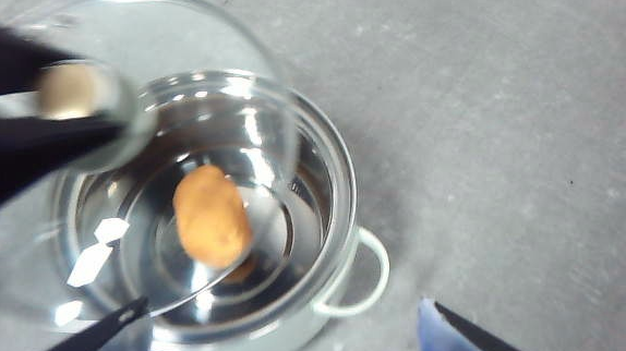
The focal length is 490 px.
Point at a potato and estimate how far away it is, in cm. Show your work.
Location: (211, 217)
Edge pixels: (195, 168), (225, 267)
Span in the image = √((225 - 195)² + (267 - 168)²) = 103 px
Real span ≈ 9.1 cm
Distance = focal length · real span / span in the image = 490 · 9.1 / 103 = 43.3 cm
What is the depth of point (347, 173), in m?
0.374
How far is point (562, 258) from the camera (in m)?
0.479
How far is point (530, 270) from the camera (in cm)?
47.6
